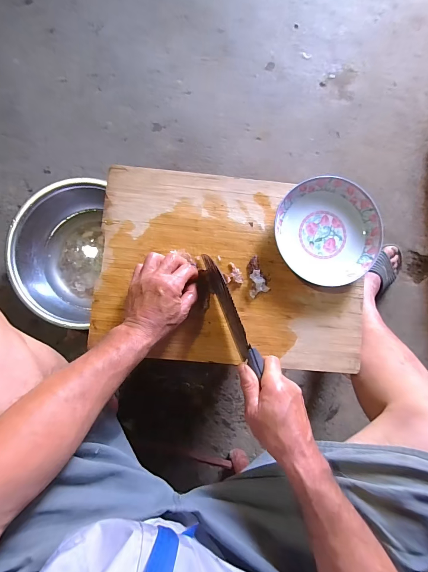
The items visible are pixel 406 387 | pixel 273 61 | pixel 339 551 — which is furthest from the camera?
pixel 273 61

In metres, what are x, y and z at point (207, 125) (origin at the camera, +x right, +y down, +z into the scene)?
(-0.019, -0.444, 0.809)

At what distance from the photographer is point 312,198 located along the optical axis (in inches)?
19.31

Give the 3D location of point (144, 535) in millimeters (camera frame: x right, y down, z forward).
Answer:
(-61, 220, 257)

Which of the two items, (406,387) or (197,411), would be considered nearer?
(406,387)

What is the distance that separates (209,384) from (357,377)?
0.376m

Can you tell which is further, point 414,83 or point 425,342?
point 414,83

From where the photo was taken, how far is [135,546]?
0.805ft

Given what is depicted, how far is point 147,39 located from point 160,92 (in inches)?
5.91

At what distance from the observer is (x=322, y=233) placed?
493mm

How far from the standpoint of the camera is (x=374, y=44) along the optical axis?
874 millimetres

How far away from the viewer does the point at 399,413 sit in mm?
409

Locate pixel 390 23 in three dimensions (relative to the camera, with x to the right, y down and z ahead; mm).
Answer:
(535, -793, 883)

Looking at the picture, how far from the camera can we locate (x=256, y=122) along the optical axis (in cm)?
81.5

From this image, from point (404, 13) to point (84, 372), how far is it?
1308mm

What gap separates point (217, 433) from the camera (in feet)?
2.475

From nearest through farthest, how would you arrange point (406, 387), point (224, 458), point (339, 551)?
point (339, 551), point (406, 387), point (224, 458)

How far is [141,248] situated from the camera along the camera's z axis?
1.576 ft

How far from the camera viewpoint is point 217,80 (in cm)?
81.7

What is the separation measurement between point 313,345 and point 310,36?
910mm

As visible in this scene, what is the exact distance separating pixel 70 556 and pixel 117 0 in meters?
1.141

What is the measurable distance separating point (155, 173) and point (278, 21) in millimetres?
721

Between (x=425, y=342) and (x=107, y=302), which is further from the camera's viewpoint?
(x=425, y=342)
